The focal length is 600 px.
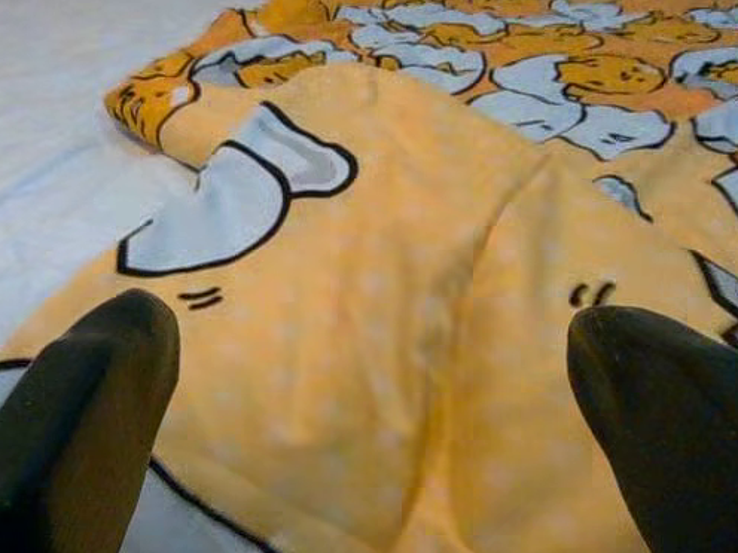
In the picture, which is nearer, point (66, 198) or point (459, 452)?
point (459, 452)

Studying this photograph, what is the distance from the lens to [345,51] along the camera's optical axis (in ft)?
2.296

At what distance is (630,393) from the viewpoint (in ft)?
0.293

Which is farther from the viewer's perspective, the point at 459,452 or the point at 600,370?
the point at 459,452

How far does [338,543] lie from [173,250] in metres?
0.178

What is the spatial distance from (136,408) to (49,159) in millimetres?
472

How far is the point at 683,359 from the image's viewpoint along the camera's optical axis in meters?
0.080

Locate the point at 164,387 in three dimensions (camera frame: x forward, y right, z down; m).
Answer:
(0.096, -0.033, 0.018)

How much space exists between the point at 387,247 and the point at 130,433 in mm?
229

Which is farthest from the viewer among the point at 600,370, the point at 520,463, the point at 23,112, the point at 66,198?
the point at 23,112

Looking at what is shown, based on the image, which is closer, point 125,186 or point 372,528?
point 372,528

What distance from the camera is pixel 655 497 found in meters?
0.084

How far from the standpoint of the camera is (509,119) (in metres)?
0.533

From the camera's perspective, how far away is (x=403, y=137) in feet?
1.194

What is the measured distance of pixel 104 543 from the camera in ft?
0.231

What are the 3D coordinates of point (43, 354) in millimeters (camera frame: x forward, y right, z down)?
(73, -41, 10)

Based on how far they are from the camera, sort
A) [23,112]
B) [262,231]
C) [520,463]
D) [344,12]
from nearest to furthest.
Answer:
[520,463]
[262,231]
[23,112]
[344,12]

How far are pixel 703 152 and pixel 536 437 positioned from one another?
0.340 metres

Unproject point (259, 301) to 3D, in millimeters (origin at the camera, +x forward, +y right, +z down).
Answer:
(302, -56, 13)

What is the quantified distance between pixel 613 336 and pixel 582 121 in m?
0.479

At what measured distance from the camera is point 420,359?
0.272 meters

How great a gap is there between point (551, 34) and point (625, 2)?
0.844 ft

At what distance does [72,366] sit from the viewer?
7.0 centimetres
